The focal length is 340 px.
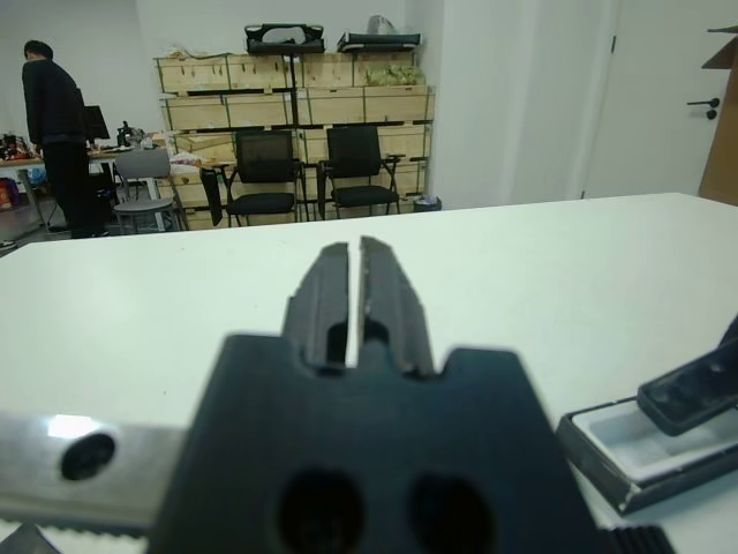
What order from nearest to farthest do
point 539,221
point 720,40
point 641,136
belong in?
point 539,221 → point 720,40 → point 641,136

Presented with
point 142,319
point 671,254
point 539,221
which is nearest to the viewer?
point 142,319

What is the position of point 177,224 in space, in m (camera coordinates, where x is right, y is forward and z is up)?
(-1.476, 2.867, 0.459)

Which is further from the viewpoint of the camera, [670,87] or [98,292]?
[670,87]

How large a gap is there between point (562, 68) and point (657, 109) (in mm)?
761

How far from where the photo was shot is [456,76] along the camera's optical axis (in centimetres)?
270.2

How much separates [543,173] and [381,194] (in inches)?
55.25

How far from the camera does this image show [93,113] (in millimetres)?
3454

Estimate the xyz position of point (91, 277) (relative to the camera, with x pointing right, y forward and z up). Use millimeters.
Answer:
(-361, 469, 2)

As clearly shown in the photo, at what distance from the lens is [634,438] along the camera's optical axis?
199 millimetres

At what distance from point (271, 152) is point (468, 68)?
1.689 metres

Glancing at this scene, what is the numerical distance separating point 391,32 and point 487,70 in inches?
42.58

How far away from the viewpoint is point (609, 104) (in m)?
2.428

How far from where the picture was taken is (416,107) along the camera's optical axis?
309.2 centimetres

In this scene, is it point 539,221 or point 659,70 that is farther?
point 659,70

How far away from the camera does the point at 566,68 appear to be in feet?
8.306

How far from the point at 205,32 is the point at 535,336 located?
3819 mm

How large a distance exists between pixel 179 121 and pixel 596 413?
351.8 centimetres

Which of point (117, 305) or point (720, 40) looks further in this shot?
point (720, 40)

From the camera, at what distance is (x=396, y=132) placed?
10.231 feet

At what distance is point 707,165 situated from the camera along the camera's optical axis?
6.038ft

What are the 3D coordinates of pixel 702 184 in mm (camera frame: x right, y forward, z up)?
(2012, 1884, 544)

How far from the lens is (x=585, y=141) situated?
2.703 metres
